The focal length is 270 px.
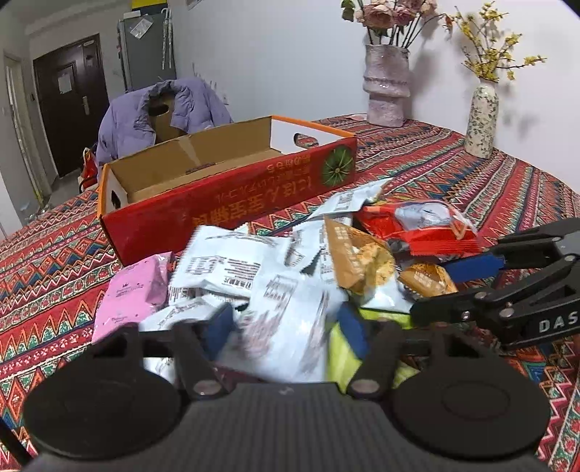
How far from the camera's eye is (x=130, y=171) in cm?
39.1

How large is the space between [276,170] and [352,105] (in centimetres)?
80.7

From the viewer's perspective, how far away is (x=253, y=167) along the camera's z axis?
276 millimetres

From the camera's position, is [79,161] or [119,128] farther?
[79,161]

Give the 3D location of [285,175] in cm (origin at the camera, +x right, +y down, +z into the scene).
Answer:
(-0.2, -7.6, 30.5)

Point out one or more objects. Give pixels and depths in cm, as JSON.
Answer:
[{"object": "open red cardboard box", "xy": [232, 203], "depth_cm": 28.4}, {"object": "white printed packet", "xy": [286, 308], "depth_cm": 14.8}, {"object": "pink packet", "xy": [134, 294], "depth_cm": 18.6}, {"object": "orange-brown packet", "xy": [359, 254], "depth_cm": 16.8}, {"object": "purple jacket", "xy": [130, 122], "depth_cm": 89.9}]

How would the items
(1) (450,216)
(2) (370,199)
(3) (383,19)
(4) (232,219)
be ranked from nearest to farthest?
(1) (450,216)
(2) (370,199)
(4) (232,219)
(3) (383,19)

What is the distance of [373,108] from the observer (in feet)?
2.20

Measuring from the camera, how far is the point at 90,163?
1146 millimetres

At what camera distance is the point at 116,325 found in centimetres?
17.2

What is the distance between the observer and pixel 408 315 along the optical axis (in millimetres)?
157

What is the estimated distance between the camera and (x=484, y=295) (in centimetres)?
11.3

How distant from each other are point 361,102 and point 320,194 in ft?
2.39

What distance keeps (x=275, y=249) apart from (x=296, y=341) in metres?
0.07

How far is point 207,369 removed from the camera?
0.07 m

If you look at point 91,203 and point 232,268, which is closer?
point 232,268

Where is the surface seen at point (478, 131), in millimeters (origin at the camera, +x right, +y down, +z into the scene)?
(435, -250, 467)

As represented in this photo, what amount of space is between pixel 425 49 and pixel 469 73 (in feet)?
0.50
